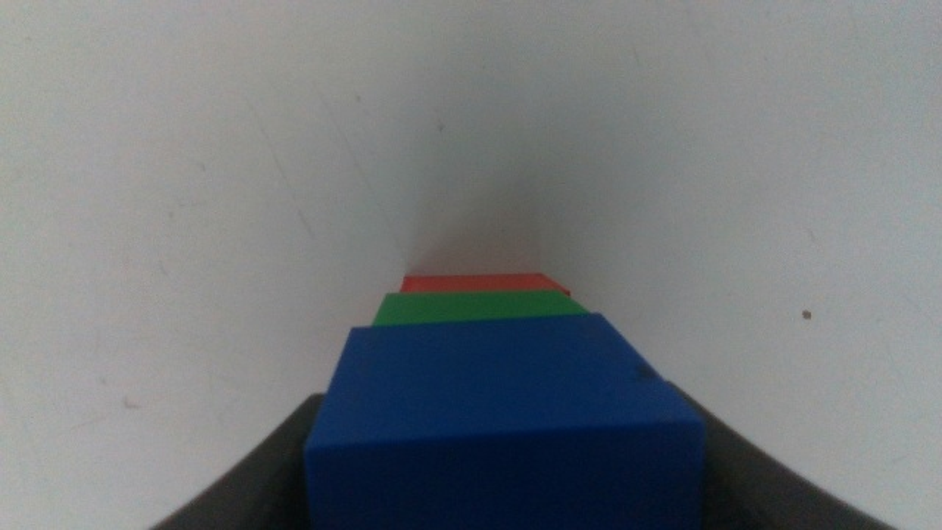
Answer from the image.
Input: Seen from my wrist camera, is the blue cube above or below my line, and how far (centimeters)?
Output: Up by 1.0 centimetres.
